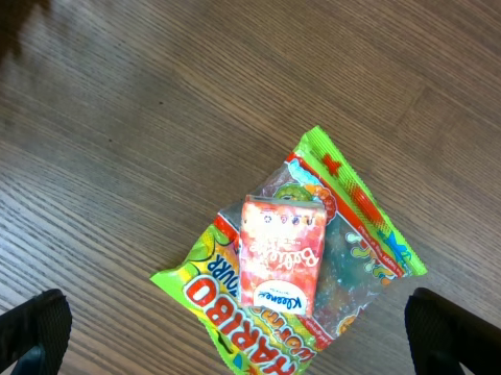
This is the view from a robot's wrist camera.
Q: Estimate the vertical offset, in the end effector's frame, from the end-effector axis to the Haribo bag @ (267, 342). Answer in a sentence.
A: The Haribo bag is 13.9 cm down.
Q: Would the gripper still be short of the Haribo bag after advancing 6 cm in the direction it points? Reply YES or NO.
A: YES
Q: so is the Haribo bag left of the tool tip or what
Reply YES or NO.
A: NO
